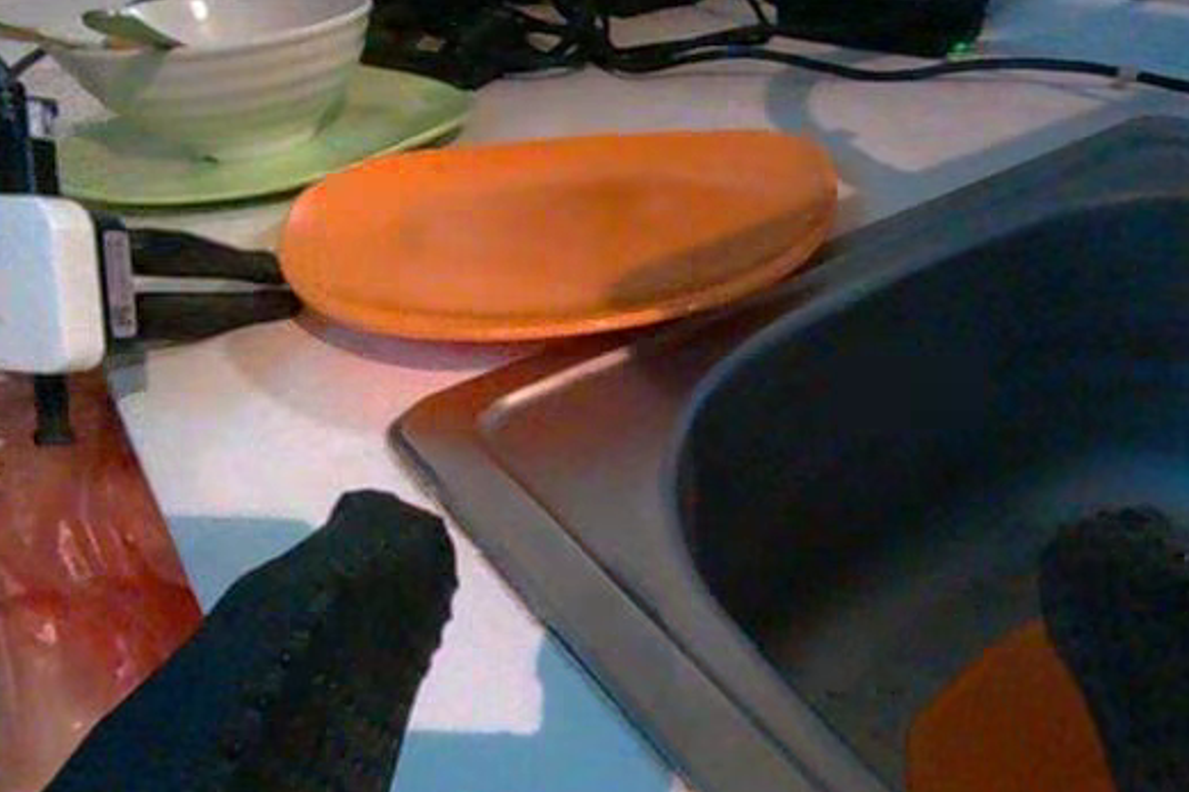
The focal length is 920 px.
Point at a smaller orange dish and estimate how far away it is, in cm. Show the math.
Position in the image: (603, 231)
Endpoints: (281, 262), (834, 213)
Size in the image = √((834 − 281)² + (262 − 213)²) = 555 px
True size ≈ 22.0 cm
Depth = focal length × true size / size in the image = 920 × 22.0 / 555 = 36.5 cm
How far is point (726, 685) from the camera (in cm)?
20.5
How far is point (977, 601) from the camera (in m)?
0.438
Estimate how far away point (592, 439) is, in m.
0.286
